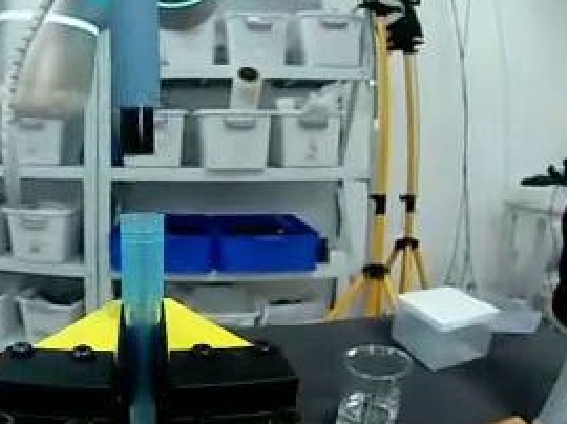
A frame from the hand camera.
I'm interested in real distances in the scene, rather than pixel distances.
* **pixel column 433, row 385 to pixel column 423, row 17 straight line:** 245 cm
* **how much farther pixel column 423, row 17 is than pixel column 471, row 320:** 191 cm
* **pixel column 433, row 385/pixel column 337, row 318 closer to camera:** pixel column 433, row 385
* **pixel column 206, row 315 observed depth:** 189 cm
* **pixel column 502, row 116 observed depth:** 263 cm
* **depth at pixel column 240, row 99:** 163 cm
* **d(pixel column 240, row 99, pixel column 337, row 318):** 99 cm
